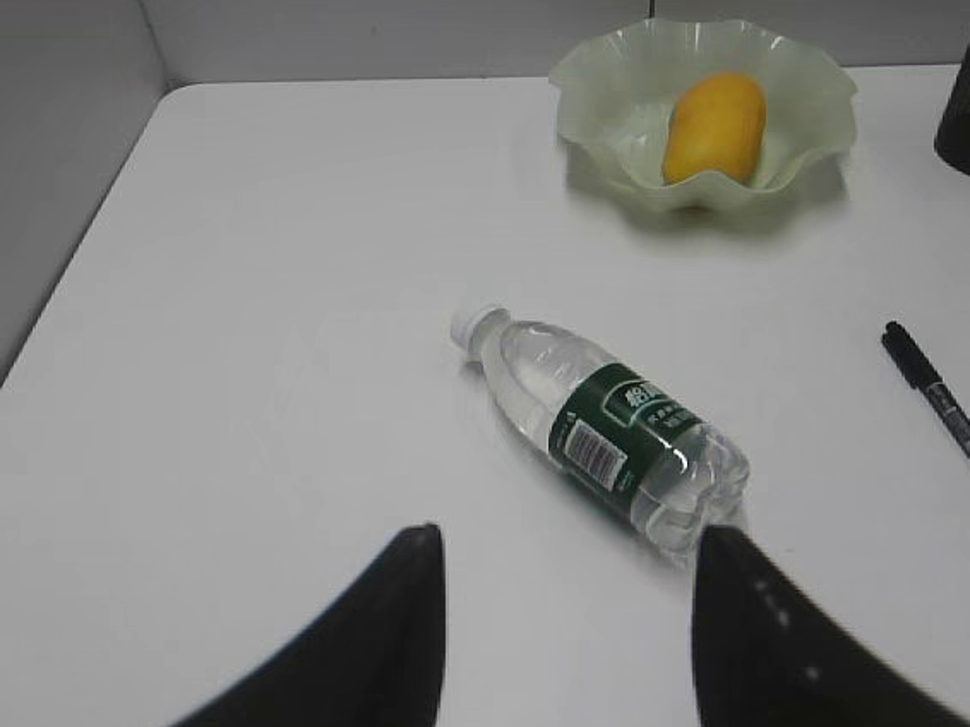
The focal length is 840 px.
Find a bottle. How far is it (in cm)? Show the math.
Pixel: (600, 424)
Endpoints: (561, 468), (638, 374)
Size in the image = sqrt((638 - 561)^2 + (468 - 374)^2) = 122 px
Physical size ≈ 5.8 cm
Distance from the camera = focal length * physical size / size in the image = 840 * 5.8 / 122 = 39.9 cm
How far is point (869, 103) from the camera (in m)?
0.66
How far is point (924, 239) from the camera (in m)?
0.55
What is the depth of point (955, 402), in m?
0.45
